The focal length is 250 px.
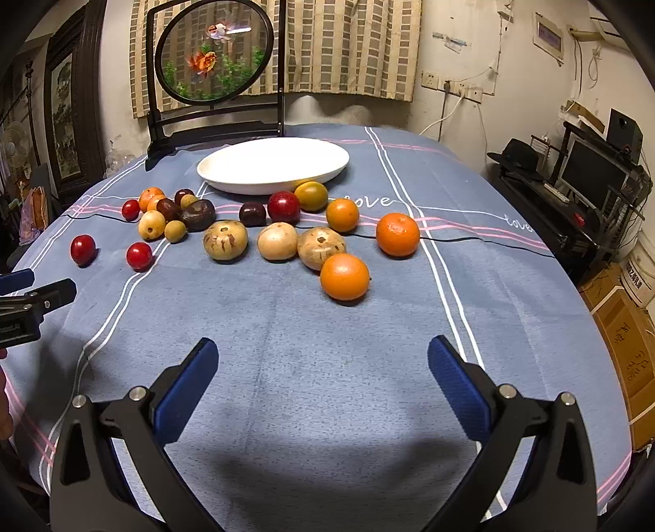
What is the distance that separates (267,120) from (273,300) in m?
1.165

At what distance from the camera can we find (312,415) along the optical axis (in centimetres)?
13.5

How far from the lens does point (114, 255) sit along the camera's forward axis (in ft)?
0.780

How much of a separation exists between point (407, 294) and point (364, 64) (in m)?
1.000

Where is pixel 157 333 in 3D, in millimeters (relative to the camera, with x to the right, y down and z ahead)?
(-136, 54, 168)

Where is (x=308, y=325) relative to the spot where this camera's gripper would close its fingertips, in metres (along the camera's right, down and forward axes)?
(-0.013, 0.007, 0.056)

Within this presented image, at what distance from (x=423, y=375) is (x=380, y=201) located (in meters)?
0.236

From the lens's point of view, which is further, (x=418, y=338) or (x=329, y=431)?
(x=418, y=338)

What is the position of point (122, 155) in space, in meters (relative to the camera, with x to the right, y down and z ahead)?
(-1.264, -0.698, 1.075)

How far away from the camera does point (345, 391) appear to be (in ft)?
0.482

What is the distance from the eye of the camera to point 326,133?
583mm

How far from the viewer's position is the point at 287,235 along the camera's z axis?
0.232m

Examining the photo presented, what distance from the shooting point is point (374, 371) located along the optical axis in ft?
0.517

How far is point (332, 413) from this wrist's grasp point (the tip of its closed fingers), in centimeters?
5.4

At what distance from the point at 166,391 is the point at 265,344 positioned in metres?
0.110

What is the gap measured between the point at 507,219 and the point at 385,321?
0.287 m

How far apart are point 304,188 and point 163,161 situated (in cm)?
43.9

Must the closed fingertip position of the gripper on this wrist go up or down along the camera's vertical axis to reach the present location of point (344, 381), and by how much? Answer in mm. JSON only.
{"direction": "down", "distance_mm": 38}

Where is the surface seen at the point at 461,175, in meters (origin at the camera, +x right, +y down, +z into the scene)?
(0.268, -0.180, 0.418)

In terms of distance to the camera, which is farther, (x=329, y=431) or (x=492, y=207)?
(x=492, y=207)

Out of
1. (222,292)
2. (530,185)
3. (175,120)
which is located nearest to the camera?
(222,292)

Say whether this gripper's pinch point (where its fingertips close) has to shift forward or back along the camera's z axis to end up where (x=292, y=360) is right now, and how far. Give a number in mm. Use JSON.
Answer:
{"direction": "forward", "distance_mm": 33}

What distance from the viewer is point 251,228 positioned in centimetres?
28.3

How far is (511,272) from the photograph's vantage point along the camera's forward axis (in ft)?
0.744

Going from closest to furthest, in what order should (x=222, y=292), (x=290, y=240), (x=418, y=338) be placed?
(x=418, y=338) → (x=222, y=292) → (x=290, y=240)

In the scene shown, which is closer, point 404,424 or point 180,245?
point 404,424

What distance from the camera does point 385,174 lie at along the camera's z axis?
39.6 centimetres
